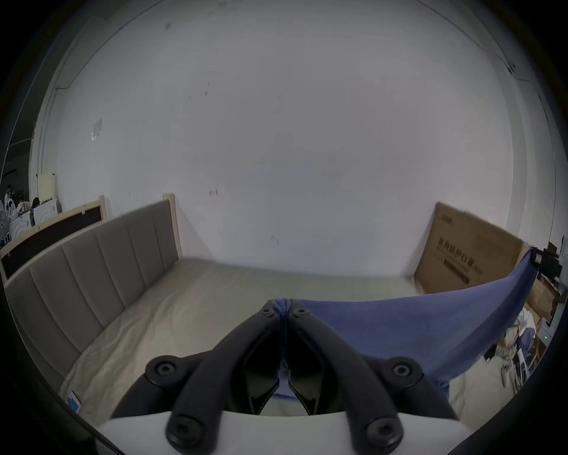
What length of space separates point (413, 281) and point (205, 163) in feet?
4.476

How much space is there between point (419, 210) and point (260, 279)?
3.055 ft

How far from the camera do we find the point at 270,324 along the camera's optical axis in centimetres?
7.9

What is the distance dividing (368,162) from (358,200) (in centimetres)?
19.0

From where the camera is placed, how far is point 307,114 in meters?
0.642

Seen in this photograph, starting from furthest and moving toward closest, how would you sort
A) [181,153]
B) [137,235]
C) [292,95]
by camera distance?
1. [181,153]
2. [292,95]
3. [137,235]

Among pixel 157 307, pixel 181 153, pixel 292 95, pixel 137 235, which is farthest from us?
pixel 181 153

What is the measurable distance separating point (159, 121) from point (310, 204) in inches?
40.14

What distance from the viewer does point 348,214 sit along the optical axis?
77.6 centimetres

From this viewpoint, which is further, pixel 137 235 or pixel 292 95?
pixel 292 95

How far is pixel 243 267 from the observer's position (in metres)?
0.883

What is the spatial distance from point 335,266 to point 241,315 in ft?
1.806

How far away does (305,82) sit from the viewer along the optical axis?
1.917 ft

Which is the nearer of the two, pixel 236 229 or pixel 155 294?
pixel 155 294

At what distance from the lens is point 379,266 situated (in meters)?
0.854

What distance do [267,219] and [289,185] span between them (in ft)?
0.653

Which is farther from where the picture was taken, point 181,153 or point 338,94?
point 181,153

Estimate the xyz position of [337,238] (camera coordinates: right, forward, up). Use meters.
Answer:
(0.268, 0.820, -0.050)

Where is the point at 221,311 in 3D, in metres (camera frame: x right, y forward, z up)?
(-0.243, 0.565, -0.319)

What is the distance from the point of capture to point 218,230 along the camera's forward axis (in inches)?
34.02

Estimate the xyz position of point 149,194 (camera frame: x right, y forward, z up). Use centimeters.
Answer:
(-85.8, 82.8, 21.4)

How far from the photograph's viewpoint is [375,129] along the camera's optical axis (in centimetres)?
62.7

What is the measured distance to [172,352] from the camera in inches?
13.60
